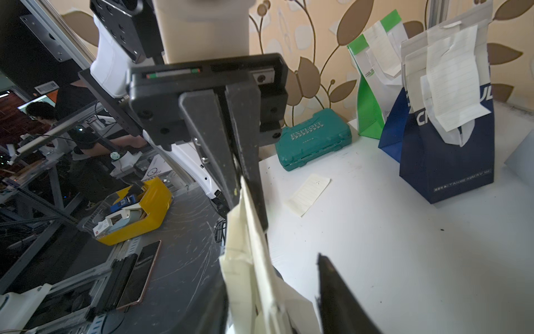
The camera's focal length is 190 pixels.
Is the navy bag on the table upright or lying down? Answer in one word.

Upright

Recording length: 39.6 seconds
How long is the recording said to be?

The recording is said to be 39.6 seconds long.

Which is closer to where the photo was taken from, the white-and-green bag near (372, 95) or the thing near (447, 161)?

The thing near (447, 161)

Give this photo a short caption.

Robot gripper at a cluttered white table

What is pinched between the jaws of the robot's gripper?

The gripper is holding a crumpled piece of cream-coloured paper or tissue.

